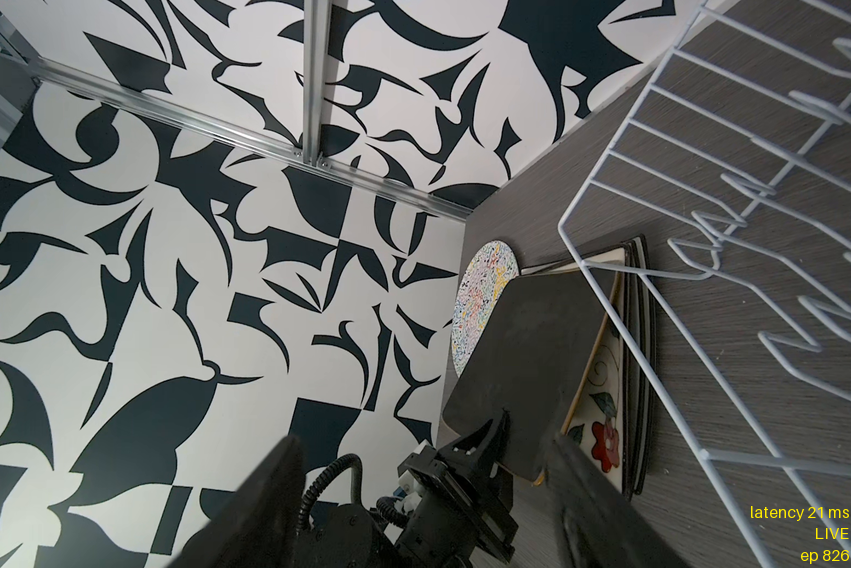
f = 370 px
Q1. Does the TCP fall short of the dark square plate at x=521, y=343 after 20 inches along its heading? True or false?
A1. false

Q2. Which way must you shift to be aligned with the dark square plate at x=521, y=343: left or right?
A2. right

